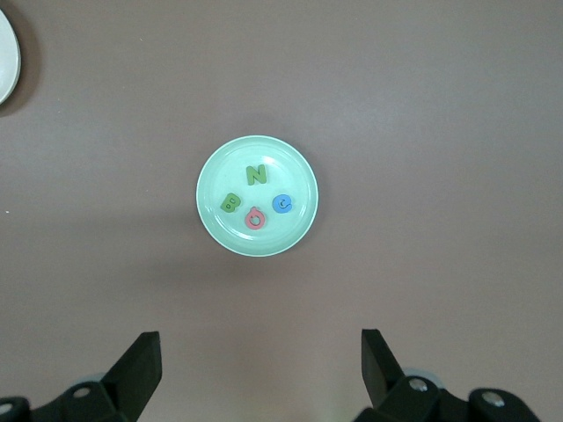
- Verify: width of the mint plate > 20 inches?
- No.
